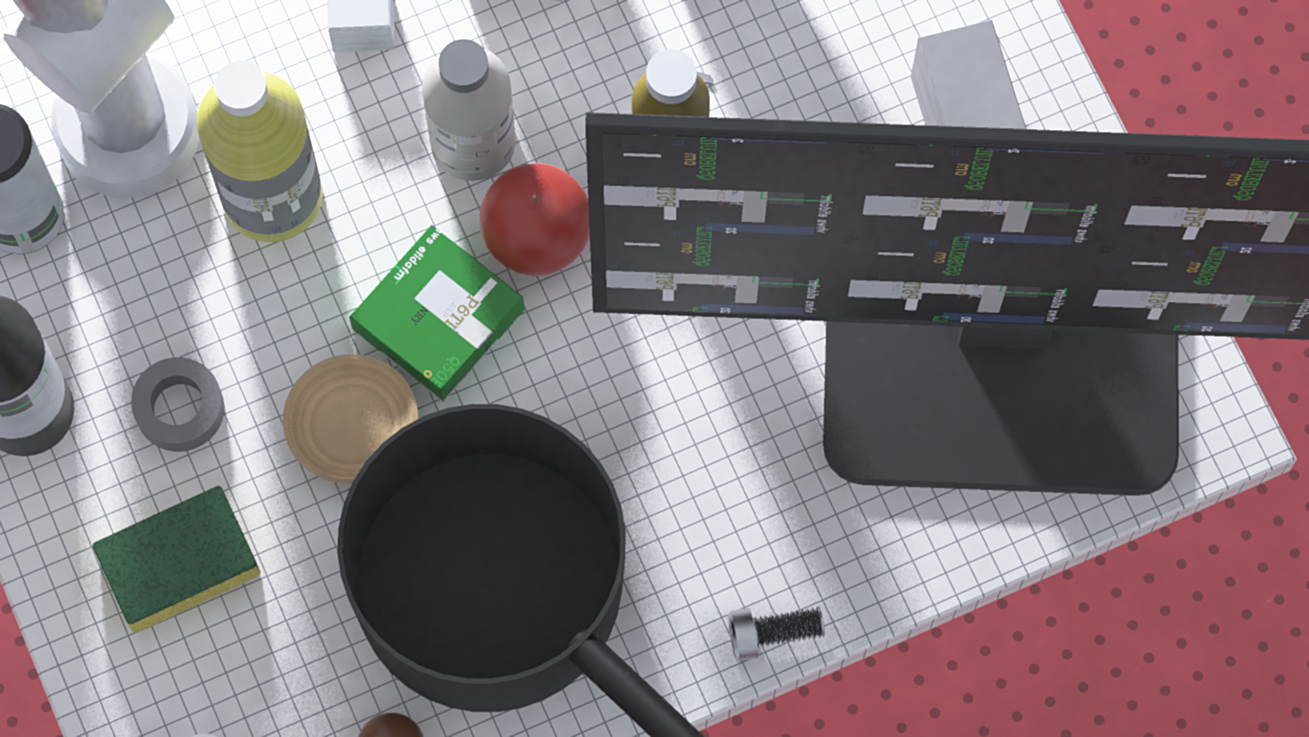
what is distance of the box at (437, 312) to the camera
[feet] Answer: 7.2 ft.
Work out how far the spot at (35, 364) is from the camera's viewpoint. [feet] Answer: 6.8 ft.
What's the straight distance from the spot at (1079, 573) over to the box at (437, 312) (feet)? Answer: 3.1 ft.
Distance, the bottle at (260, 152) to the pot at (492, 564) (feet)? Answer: 1.0 ft.
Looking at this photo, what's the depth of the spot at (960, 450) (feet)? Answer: 7.2 ft.
